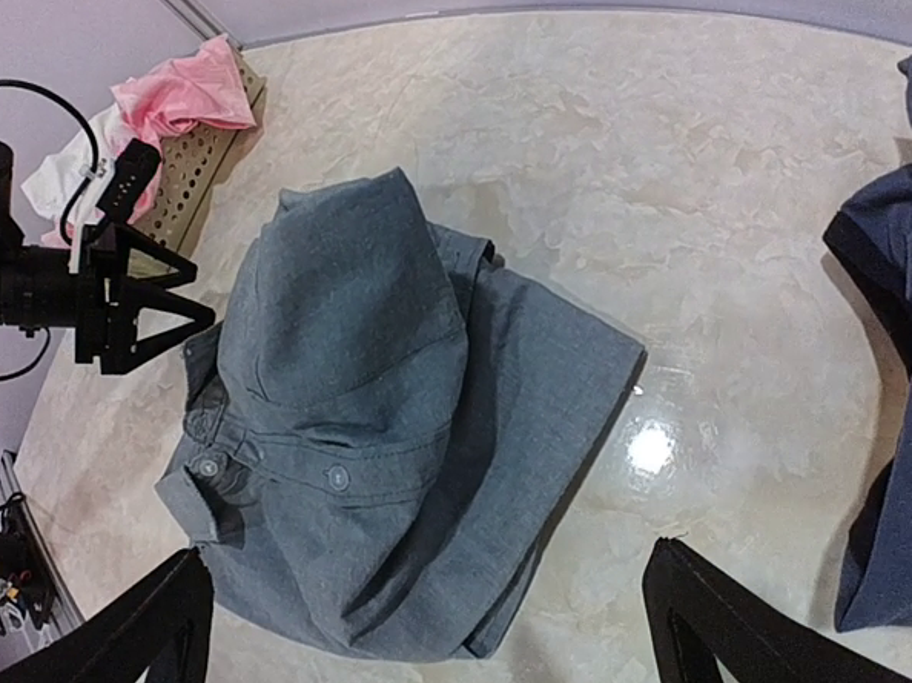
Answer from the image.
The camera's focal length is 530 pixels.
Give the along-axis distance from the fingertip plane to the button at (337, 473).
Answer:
About 4.6 inches.
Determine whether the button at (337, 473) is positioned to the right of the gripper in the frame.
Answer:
No.
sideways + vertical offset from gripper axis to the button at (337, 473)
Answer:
Left by 1.6 inches, down by 3.0 inches.
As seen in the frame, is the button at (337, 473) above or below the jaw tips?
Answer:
Above.
